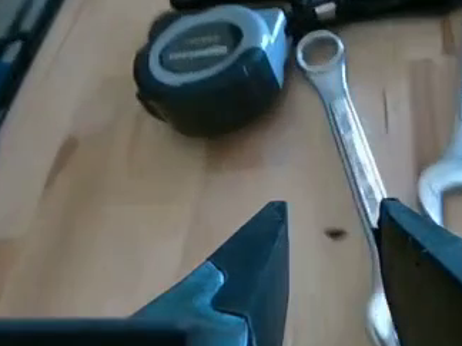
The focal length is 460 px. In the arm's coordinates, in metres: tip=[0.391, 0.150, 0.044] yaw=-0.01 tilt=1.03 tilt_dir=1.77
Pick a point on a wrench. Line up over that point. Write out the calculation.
Wrench: at (327, 73)
Where the gripper would land: (379, 291)
Offset right in the image ≈ -0.012 m
Offset up in the image ≈ 0.096 m
Image right, in the arm's axes = (cos(yaw), sin(yaw)) = (cos(-0.01), sin(-0.01)) = (1.000, -0.010)
Image up, in the arm's axes = (-sin(yaw), cos(yaw)) = (0.010, 1.000)
Move = offset right × image right + offset up × image up = -0.012 × (1.000, -0.010) + 0.096 × (0.010, 1.000) = (-0.011, 0.096) m
New position = tip + move = (0.391, 0.150) + (-0.011, 0.096) = (0.380, 0.246) m
Length of the move = √((-0.011)² + 0.096²) = 0.097 m
Lined up before the move (within 0.02 m)? 0.097 ≥ 0.02, so no
